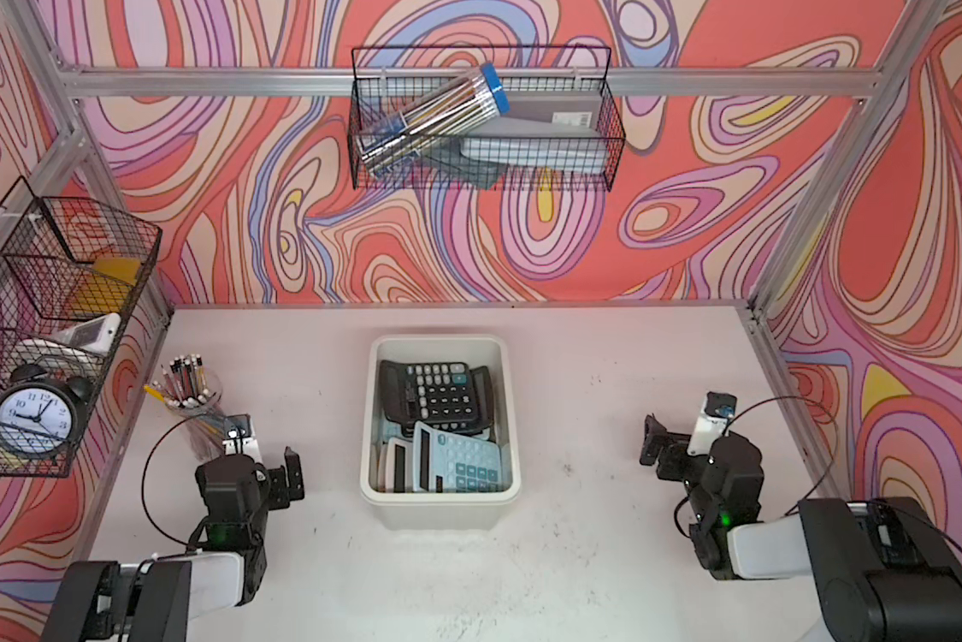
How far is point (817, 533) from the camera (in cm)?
52.3
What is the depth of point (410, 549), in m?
0.918
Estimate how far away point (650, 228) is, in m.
1.151
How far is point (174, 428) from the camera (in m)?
0.781
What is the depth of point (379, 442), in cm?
98.2
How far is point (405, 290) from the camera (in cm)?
123.6
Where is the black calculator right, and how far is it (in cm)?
(453, 395), 97.1 cm
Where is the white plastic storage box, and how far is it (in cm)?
(475, 510), 81.3 cm
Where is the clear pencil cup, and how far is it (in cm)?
(180, 382), 93.7 cm
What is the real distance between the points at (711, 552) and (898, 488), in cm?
38.3
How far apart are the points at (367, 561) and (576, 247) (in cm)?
67.6
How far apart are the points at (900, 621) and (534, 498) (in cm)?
55.1
